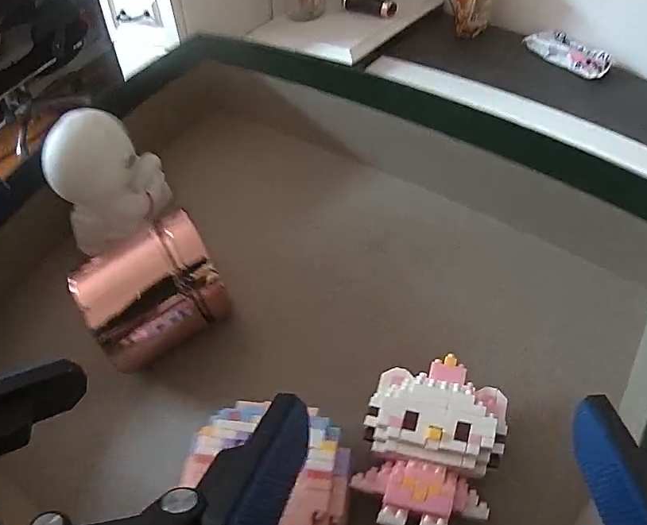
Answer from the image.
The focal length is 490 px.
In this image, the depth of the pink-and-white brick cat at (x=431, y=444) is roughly 131 millimeters.
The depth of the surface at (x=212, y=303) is 180 millimeters.
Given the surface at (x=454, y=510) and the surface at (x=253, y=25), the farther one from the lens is the surface at (x=253, y=25).
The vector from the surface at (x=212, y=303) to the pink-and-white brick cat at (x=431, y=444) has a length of 95 millimeters.
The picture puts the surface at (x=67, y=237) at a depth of 242 millimeters.
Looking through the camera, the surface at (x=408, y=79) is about 862 millimeters away.
